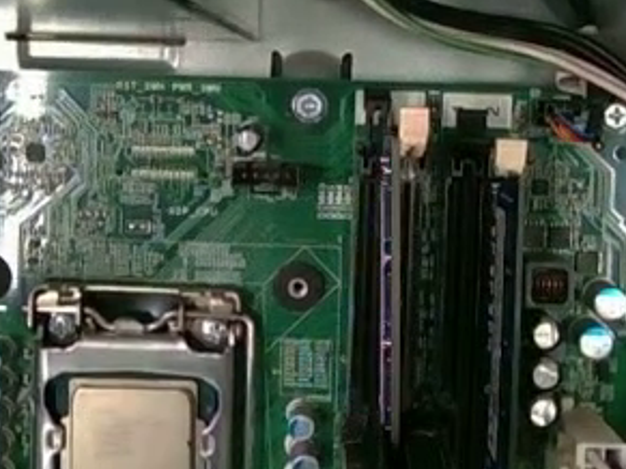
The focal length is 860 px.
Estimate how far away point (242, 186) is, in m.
0.199
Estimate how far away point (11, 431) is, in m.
0.200
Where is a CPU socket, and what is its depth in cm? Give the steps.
Pixel: (143, 368)
Edge pixels: (36, 421), (254, 414)
Apparent size = sqrt((254 - 36)**2 + (421 - 414)**2) = 218 px
Physical size ~ 5.0 cm
Depth = focal length * physical size / apparent size = 860 * 5.0 / 218 = 19.7 cm
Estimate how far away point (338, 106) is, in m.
0.202
